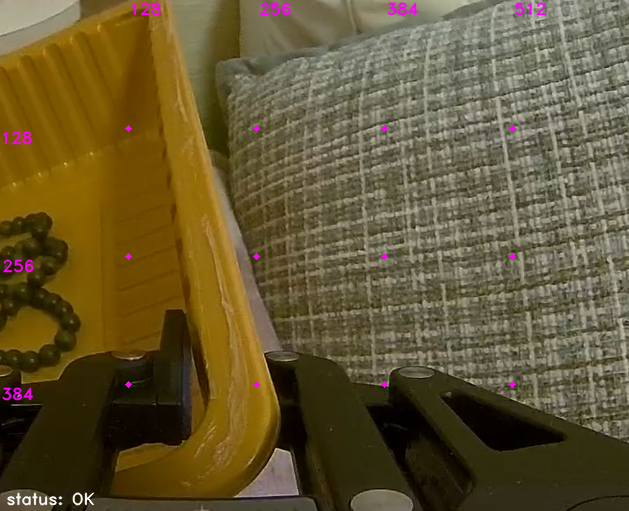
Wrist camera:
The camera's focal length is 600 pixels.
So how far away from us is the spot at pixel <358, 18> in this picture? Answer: 32.4cm
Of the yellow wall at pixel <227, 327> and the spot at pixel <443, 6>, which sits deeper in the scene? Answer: The spot at pixel <443, 6>
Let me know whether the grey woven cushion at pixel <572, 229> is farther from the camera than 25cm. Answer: No
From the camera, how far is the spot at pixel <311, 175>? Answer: 26.8cm
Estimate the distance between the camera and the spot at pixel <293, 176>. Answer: 27.8cm
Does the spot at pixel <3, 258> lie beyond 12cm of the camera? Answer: Yes
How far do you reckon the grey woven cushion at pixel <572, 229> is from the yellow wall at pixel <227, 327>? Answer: 13.5cm
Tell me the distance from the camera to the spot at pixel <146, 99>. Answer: 26.7cm
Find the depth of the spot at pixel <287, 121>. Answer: 29.1cm
